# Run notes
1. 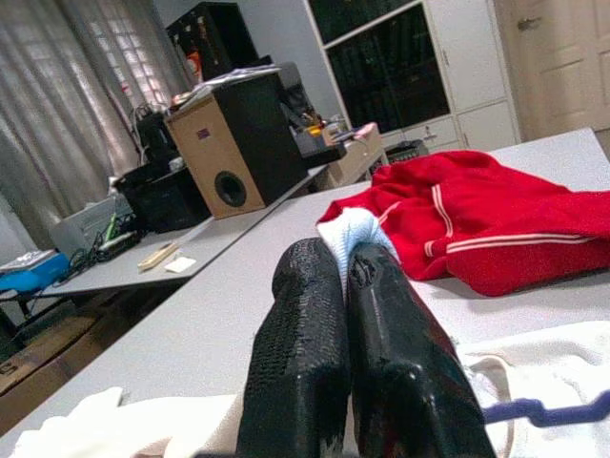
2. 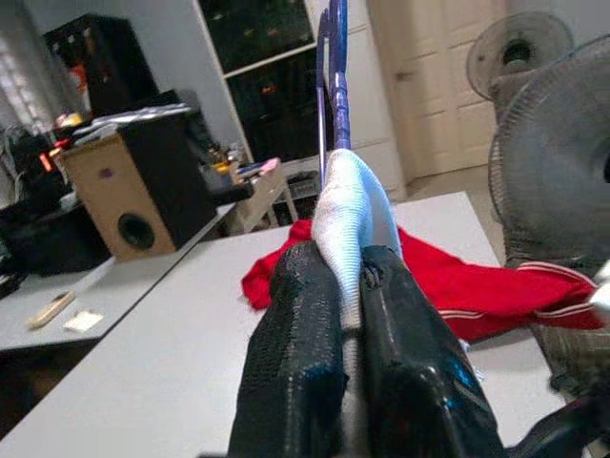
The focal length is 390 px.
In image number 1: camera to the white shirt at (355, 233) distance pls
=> About 8.8 cm.
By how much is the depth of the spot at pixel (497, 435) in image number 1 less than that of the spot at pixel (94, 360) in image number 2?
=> 43.6 cm.
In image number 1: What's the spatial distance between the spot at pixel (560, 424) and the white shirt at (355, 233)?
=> About 21.5 cm.
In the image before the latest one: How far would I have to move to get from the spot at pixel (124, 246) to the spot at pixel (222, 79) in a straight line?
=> About 64.9 cm.
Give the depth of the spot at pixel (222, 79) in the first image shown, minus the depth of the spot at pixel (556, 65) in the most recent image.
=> 27.6 cm.
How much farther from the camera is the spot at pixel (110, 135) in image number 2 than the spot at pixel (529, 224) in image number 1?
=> 54.1 cm.
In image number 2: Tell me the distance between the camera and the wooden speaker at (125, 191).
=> About 97.6 cm.
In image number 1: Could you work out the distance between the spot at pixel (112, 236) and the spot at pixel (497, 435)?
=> About 140.6 cm.
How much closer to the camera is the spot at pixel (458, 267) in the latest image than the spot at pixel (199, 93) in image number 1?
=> 47.2 cm.
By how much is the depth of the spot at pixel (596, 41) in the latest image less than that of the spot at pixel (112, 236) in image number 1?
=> 67.7 cm.
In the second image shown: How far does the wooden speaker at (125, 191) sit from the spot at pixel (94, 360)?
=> About 46.1 cm.
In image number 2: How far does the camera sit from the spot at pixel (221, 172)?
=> About 137.7 cm.
